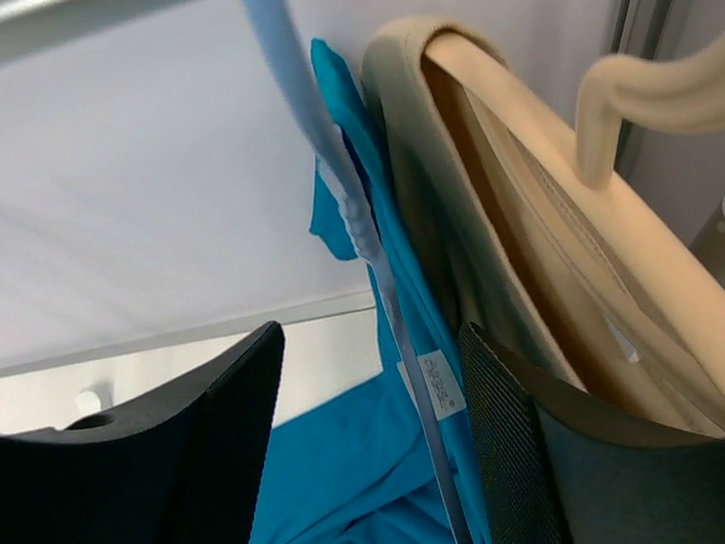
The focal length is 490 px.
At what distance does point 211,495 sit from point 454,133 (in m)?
0.130

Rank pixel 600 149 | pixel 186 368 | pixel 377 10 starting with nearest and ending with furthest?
pixel 600 149, pixel 377 10, pixel 186 368

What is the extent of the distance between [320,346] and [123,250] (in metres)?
0.233

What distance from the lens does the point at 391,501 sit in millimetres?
433

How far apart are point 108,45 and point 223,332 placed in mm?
390

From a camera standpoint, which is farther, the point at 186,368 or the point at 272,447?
the point at 186,368

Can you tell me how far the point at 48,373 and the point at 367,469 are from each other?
18.47 inches

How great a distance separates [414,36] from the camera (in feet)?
0.496

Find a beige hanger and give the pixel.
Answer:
(668,82)

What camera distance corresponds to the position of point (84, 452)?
0.049m

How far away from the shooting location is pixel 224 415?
3.61 inches

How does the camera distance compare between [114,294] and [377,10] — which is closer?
[377,10]

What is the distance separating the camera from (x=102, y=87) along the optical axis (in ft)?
1.011

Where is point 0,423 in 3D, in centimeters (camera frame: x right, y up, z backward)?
(-46.7, -19.5, -63.3)

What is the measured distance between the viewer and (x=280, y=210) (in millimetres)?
434

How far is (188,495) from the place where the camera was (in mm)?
75

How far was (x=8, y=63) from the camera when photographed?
28.9 cm

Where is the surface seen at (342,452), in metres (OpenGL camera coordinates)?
(-0.019, -0.180, -0.481)
